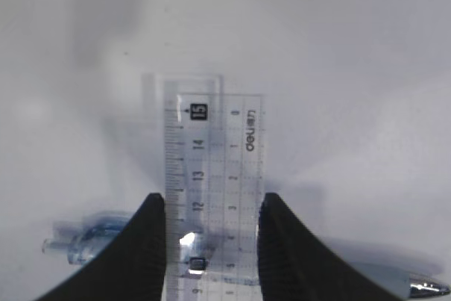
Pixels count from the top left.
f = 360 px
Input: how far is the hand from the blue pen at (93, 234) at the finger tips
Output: 5.4 cm.
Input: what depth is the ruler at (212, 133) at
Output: 13.2 cm.
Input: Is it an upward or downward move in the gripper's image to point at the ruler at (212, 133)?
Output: Up.
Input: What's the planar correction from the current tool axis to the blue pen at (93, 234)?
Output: Left 4.5 cm; down 2.4 cm.
